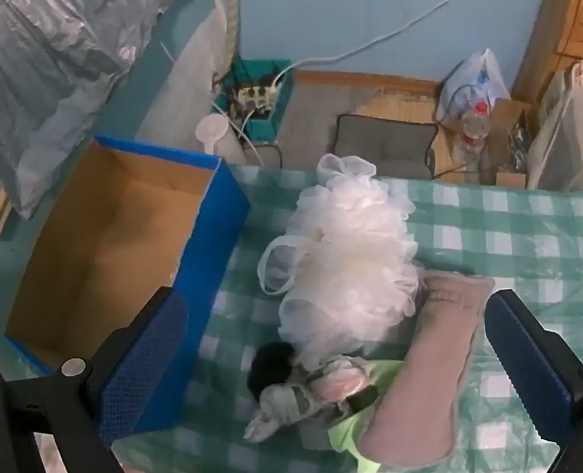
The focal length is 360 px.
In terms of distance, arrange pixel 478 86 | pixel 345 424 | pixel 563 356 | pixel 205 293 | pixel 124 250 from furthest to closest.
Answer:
pixel 478 86 → pixel 124 250 → pixel 205 293 → pixel 345 424 → pixel 563 356

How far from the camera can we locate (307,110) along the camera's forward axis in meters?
1.39

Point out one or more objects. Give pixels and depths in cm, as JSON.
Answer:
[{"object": "checked tablecloth", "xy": [556, 246], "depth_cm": 36.0}]

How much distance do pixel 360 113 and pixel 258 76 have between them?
1.503ft

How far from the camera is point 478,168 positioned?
44.20 inches

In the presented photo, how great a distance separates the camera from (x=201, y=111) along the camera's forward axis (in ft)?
4.12

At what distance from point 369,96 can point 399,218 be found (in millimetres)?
1200

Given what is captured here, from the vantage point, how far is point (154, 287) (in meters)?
0.44

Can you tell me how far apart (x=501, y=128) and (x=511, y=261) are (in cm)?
82.7

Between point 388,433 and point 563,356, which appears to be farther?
point 388,433

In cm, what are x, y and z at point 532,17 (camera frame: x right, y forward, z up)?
(80.4, 85.0, 72.6)

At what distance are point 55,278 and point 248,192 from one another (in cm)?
29.7

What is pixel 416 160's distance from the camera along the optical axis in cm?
95.4

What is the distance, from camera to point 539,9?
2.633 ft

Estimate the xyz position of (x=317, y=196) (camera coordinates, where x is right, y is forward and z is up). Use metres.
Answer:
(0.025, 0.343, 0.038)

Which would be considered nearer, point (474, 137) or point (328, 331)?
point (328, 331)

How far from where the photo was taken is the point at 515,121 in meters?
1.00

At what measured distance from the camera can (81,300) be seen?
452 mm
